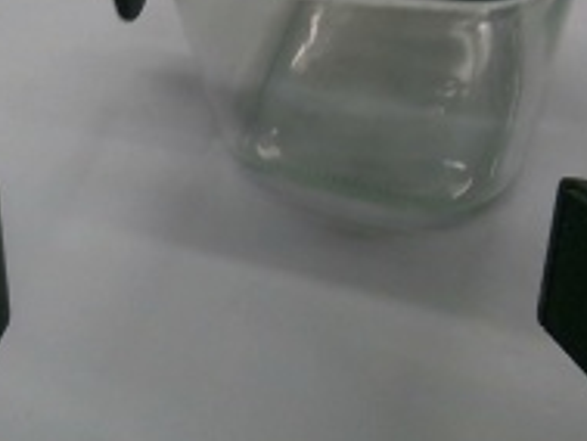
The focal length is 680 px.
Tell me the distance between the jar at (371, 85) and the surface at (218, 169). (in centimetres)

4.7 cm.

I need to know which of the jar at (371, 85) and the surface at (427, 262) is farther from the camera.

The jar at (371, 85).

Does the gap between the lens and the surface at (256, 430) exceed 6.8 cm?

Yes.

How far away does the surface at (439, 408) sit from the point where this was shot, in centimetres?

14.0 cm.

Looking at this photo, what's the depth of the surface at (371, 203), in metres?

0.164 m.

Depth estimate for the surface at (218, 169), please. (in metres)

0.174 m.

